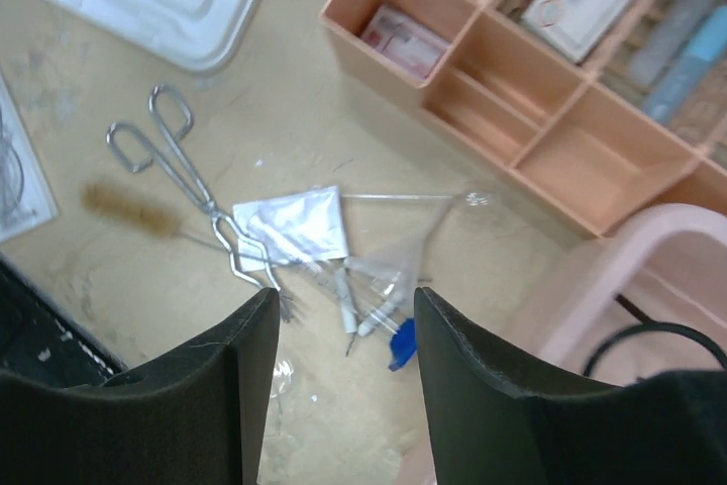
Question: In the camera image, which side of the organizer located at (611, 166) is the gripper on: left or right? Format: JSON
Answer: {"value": "left"}

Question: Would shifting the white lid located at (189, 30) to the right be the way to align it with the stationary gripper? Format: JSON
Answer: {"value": true}

